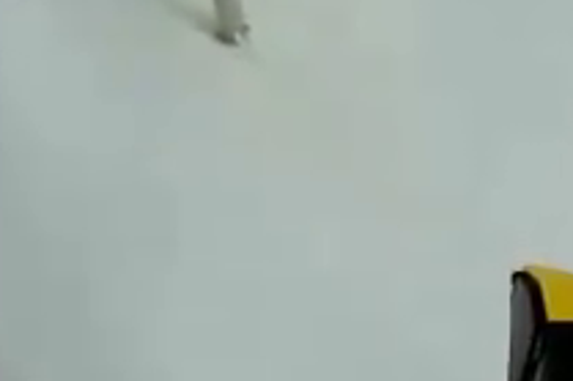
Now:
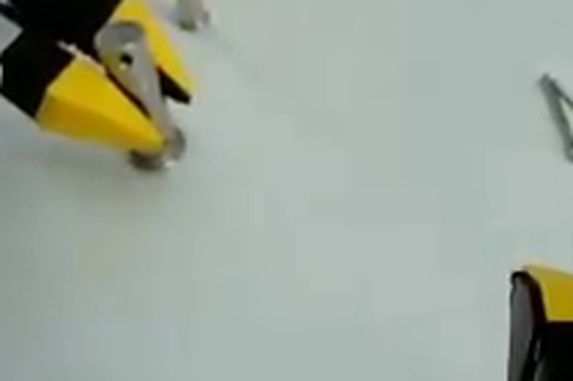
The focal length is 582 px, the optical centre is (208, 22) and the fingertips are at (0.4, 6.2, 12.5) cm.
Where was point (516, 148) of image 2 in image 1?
[558, 178]
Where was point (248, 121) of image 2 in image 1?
[284, 136]
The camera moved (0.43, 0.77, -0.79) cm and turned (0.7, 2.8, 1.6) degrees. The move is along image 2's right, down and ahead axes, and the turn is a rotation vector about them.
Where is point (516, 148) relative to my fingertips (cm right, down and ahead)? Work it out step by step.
Match in image 1: (558, 178)
Lens distortion: too large to triangulate
Depth ≈ 21.3 cm
Right of the camera ≈ 12.8 cm
Down from the camera ≈ 5.2 cm
From the fingertips = (right, down, depth) - fingertips = (12.8, 5.2, 21.3) - (0.4, 6.2, 12.5) = (12.4, -1.0, 8.8) cm
Would closing now pinch that exact spot? no
